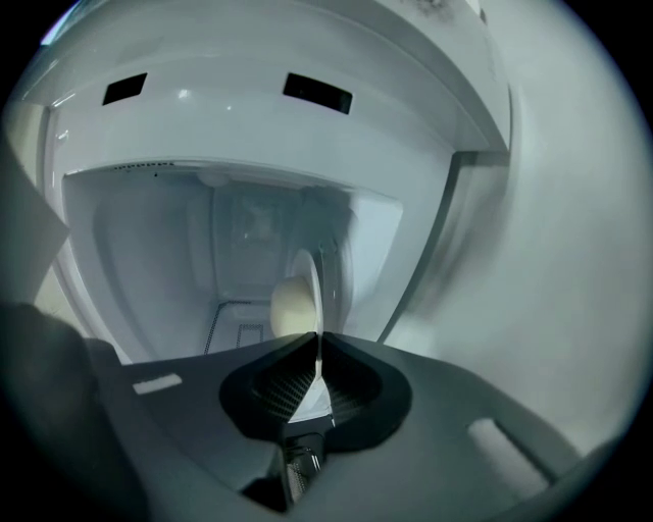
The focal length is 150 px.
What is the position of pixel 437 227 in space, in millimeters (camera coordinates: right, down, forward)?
(84, -23, 99)

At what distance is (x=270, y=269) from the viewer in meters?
0.35

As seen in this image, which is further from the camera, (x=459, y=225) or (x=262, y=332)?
(x=262, y=332)

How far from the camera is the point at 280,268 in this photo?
0.35 metres

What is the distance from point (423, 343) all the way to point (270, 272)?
32.5cm

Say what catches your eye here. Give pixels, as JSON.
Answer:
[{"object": "pale round bun", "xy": [292, 306]}, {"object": "white plate", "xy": [317, 298]}]

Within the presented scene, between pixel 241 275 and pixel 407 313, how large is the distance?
1.100ft

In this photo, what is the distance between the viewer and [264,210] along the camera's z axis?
279 mm

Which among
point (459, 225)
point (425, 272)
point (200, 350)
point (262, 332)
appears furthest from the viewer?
point (262, 332)

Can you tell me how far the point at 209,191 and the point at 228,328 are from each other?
0.919 feet

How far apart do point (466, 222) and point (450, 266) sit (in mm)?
32

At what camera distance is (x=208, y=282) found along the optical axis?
0.29 meters

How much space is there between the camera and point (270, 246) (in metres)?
0.33

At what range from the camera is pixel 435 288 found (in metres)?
0.10

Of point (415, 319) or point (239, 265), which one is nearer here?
point (415, 319)

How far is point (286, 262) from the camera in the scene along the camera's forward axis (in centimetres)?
35.0

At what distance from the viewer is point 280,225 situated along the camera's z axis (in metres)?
0.31

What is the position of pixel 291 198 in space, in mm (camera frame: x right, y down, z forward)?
(-63, -114, 277)
